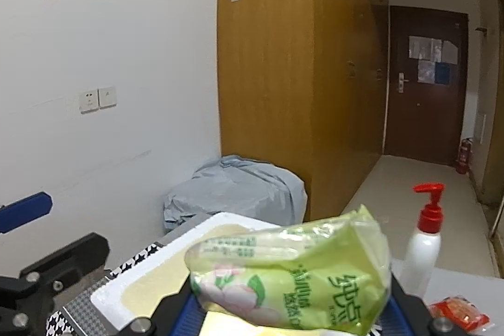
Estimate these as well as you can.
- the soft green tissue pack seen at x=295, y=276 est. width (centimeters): 3.7
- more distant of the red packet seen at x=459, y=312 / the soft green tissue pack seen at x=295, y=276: red packet
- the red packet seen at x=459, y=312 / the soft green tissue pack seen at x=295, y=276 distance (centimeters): 34.9
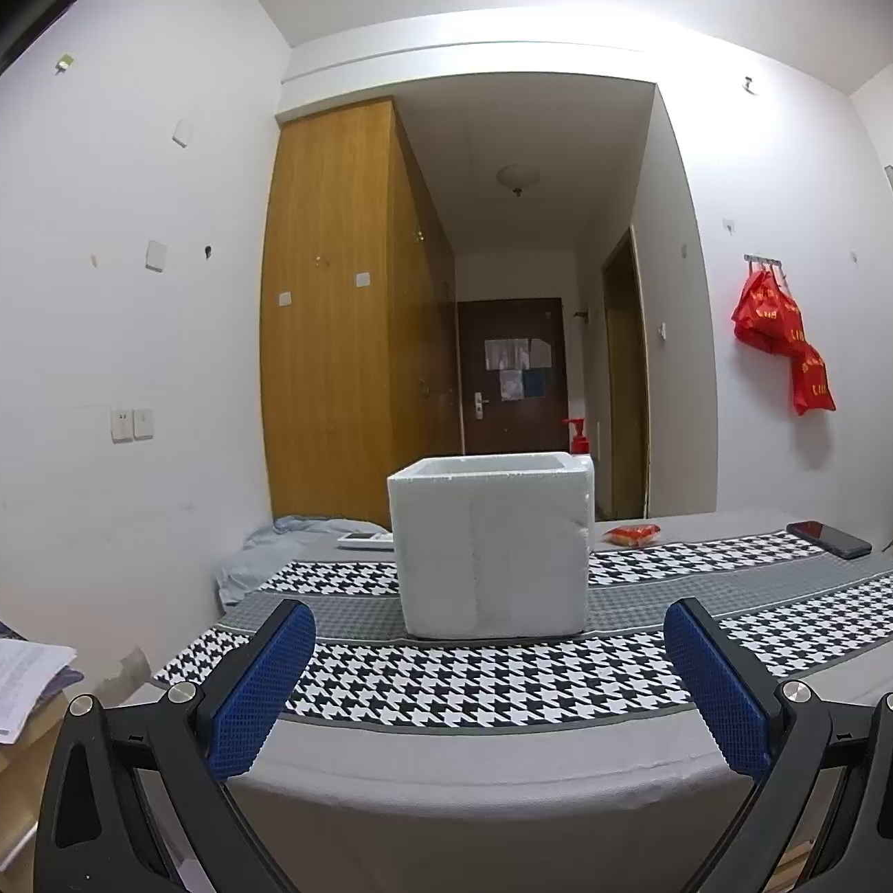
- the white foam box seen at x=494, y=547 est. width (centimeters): 17.9
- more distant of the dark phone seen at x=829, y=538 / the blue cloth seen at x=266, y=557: blue cloth
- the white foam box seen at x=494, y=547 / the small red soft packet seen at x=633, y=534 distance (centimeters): 33.2
